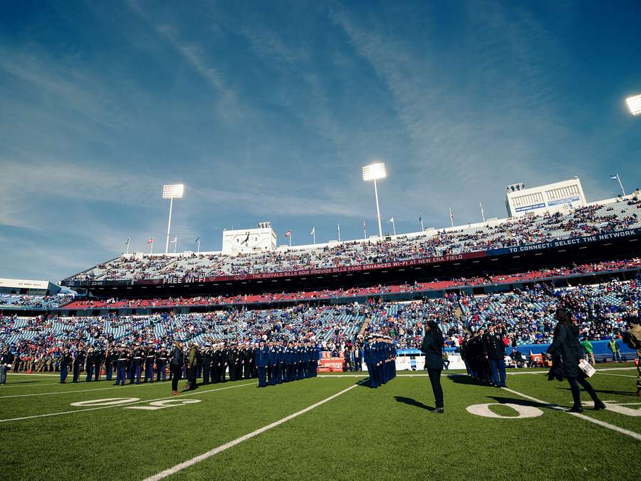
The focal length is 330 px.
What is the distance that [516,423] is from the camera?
19.3ft

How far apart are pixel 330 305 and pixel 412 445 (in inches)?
1627

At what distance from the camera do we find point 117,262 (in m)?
61.4

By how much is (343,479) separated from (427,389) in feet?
28.5

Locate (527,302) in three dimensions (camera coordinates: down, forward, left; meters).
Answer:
(6.65, 35.47, -21.76)

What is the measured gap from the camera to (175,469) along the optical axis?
12.6ft

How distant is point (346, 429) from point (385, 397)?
14.1 feet

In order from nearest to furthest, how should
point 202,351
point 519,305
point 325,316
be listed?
1. point 202,351
2. point 519,305
3. point 325,316

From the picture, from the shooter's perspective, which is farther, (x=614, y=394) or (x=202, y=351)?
(x=202, y=351)

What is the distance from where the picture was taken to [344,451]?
456 centimetres

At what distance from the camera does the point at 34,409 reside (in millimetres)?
8036

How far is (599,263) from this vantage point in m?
38.8

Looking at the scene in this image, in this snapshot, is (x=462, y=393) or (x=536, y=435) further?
(x=462, y=393)

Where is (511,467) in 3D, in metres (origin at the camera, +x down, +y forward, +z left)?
(2.58, 3.79, -2.15)

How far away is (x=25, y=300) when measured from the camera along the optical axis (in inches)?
2036

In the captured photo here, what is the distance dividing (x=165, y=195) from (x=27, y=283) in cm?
3475

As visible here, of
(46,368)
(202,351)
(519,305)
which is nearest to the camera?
(202,351)

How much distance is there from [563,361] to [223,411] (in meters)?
7.47

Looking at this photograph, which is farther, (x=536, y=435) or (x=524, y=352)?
(x=524, y=352)

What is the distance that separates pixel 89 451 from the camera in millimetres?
4601

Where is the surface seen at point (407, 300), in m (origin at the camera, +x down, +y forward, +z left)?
(8.01, 44.04, -11.46)

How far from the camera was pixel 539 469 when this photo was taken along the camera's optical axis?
3.74 m

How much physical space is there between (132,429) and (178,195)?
6837 cm
